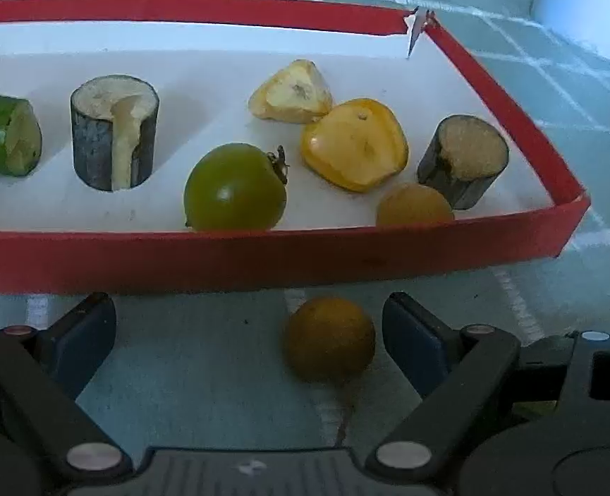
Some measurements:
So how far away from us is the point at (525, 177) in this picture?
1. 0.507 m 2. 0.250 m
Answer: 2
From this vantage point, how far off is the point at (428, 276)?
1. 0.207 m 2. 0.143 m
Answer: 1
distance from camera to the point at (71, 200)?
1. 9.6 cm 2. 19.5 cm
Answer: 2
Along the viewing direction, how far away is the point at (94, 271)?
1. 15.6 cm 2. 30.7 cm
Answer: 1
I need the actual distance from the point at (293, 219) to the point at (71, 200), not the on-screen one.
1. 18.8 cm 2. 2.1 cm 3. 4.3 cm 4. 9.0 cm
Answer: 4
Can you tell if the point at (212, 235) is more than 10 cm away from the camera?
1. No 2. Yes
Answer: 2
